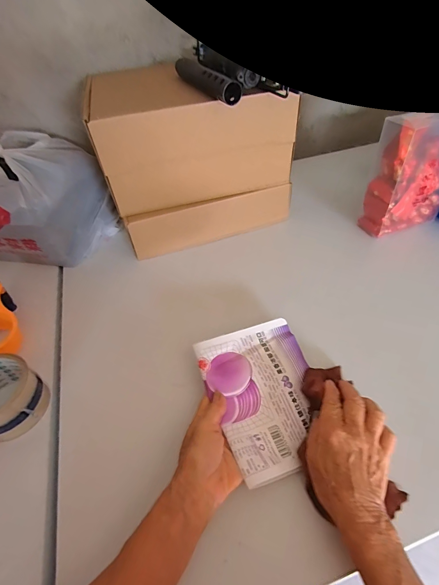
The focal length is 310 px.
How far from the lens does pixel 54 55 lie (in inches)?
22.32

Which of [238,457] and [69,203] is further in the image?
[69,203]

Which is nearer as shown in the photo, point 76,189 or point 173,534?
point 173,534

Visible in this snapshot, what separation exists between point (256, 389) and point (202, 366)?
0.073 meters

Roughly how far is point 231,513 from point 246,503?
0.72 inches

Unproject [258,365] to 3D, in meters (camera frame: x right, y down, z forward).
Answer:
(0.050, 0.094, 0.402)

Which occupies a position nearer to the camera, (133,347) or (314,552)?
(314,552)

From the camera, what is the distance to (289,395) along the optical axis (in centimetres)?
38.2

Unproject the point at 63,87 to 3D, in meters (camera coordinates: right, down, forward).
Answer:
(-0.304, -0.401, 0.606)

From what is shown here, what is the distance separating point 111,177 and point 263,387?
38.9 centimetres

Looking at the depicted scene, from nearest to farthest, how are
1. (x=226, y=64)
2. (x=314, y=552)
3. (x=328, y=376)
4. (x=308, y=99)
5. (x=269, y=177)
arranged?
(x=314, y=552)
(x=328, y=376)
(x=226, y=64)
(x=269, y=177)
(x=308, y=99)

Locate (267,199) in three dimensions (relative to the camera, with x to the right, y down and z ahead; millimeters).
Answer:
(92, -179, 601)

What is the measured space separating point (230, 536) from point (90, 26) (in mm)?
807

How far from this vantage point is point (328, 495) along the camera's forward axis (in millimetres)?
293

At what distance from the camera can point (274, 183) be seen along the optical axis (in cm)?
58.0

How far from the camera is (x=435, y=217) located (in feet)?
1.936

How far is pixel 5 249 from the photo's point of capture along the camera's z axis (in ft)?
1.874

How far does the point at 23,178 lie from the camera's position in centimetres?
50.3

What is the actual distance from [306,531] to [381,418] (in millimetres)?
137

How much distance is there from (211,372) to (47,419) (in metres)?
0.221

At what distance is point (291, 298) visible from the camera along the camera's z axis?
69.9 cm

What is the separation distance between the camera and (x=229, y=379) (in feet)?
1.280

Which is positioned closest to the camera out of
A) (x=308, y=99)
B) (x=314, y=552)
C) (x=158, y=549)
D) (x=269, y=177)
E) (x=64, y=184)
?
(x=158, y=549)
